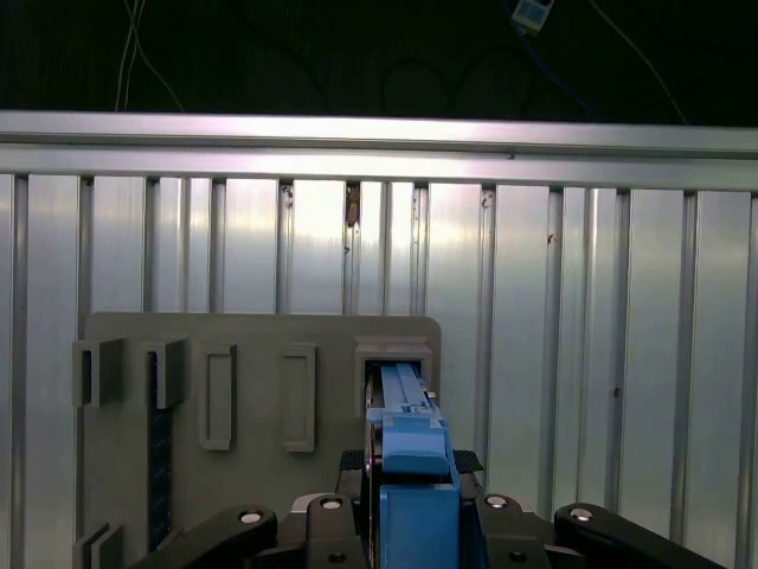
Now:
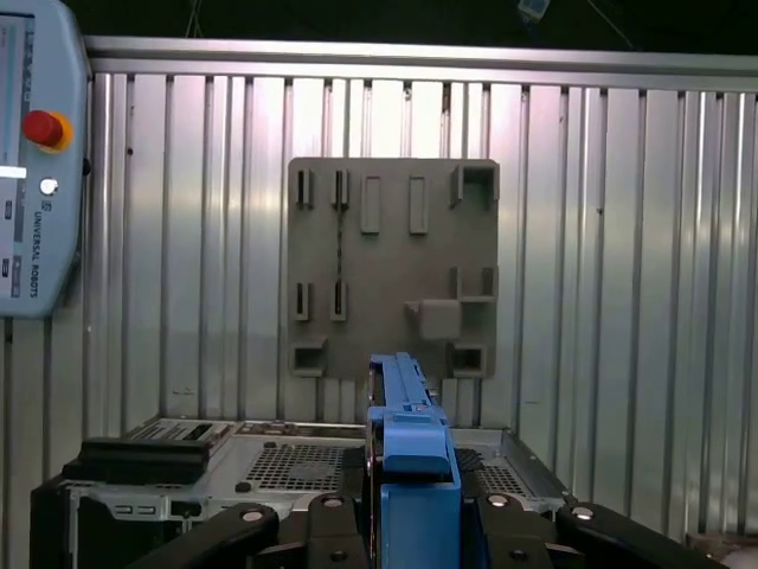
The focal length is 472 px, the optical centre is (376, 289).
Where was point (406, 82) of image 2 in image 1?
[284, 180]
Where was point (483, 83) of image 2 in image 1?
[416, 182]
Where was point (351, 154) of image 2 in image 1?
[191, 303]
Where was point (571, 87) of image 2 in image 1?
[566, 186]
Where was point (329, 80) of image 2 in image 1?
[155, 177]
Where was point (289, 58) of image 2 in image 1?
[89, 143]
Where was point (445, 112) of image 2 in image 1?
[353, 227]
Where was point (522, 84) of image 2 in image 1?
[483, 183]
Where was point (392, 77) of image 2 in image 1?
[260, 173]
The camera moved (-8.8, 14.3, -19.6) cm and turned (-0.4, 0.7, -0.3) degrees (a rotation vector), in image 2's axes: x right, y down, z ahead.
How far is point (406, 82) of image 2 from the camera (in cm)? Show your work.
In image 1: (284, 180)
Lens distortion: small
Corrected for the turn = (284, 180) rotated by (0.4, -0.7, 0.3) degrees = (278, 176)
Shift in x = 278 - 406 = -128 px
Pixels from centre = 278 - 376 = -98 px
Depth = (focal length × move right - pixels from centre × move ahead) / shift = (472 × (-8.8) - (-98) × (-19.6)) / (-128) = (-4153.6 - 1920.8) / (-128) = -6074.4 / (-128) = 47.5 cm
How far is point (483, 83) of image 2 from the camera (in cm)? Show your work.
In image 1: (416, 182)
Lens distortion: small
Corrected for the turn = (416, 182) rotated by (0.4, -0.7, 0.3) degrees = (411, 179)
Shift in y = 179 - 83 = 96 px
Pixels from centre = 179 - 289 = -110 px
Depth = (focal length × move down - pixels from centre × move ahead) / shift = (472 × 14.3 - (-110) × (-19.6)) / 96 = (6749.6 - 2156) / 96 = 4593.6 / 96 = 47.9 cm
